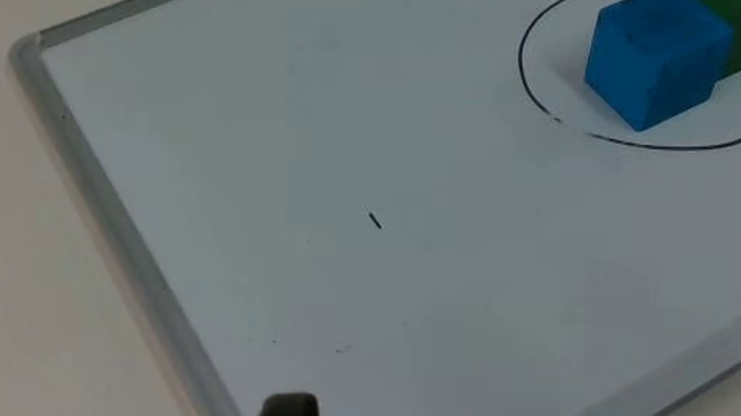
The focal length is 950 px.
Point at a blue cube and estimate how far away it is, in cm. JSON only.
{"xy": [659, 52], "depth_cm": 48.3}
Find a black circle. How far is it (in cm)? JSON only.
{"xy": [604, 137], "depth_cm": 51.5}
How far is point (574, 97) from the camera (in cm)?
53.6
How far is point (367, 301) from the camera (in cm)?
45.5
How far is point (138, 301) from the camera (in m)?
0.46
